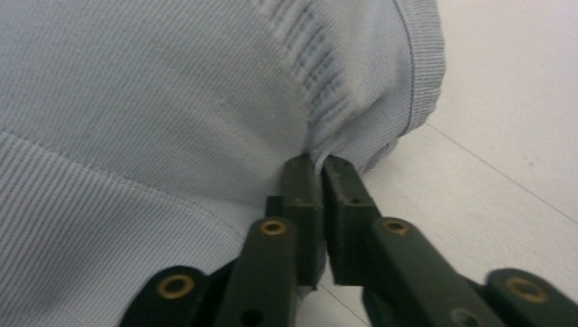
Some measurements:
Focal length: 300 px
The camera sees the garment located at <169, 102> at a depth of 82 millimetres.
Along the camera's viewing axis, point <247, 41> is 81 millimetres out.
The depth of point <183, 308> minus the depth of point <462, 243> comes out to -76 millimetres.
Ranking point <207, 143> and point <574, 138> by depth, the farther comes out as point <574, 138>.
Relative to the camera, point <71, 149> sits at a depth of 81 millimetres.
